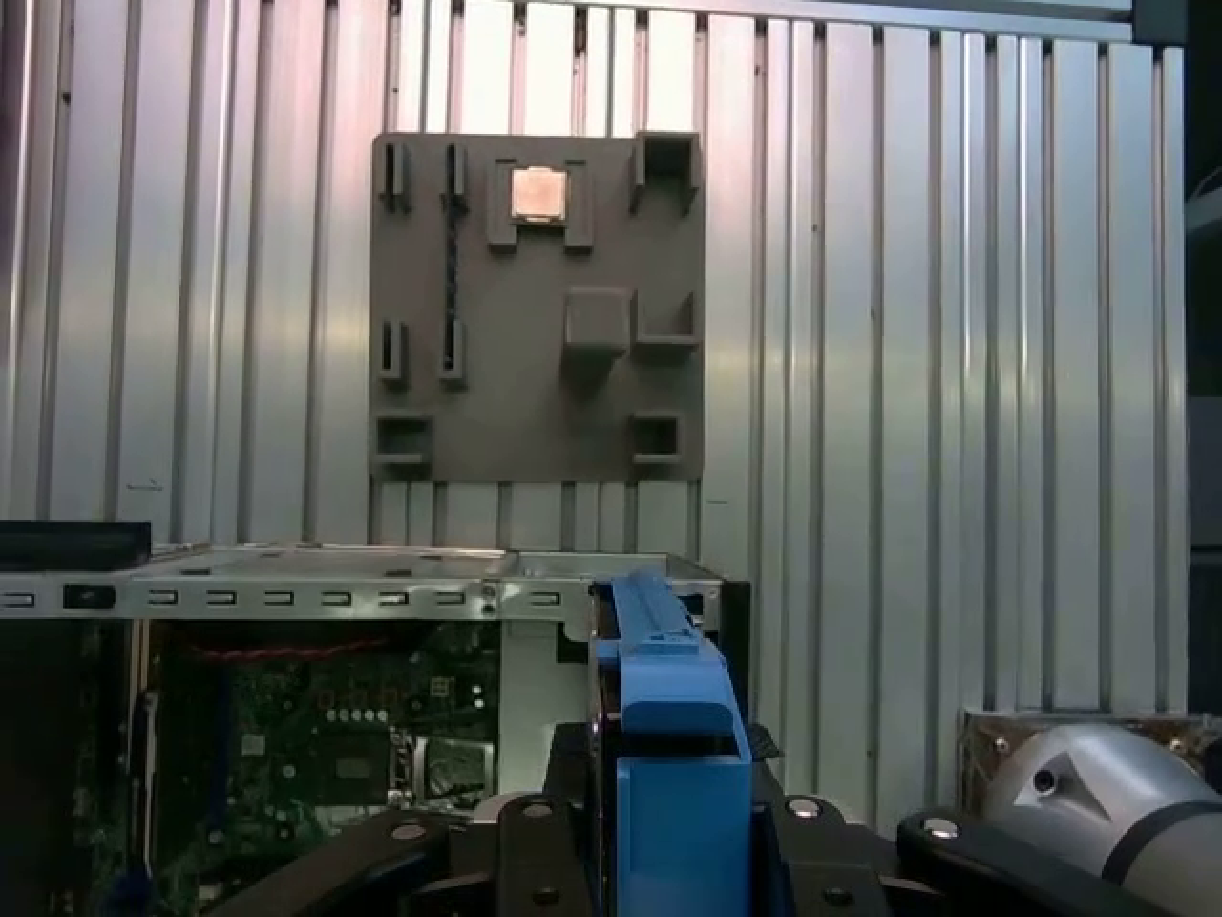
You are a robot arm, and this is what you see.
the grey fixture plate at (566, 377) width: 20.2 centimeters
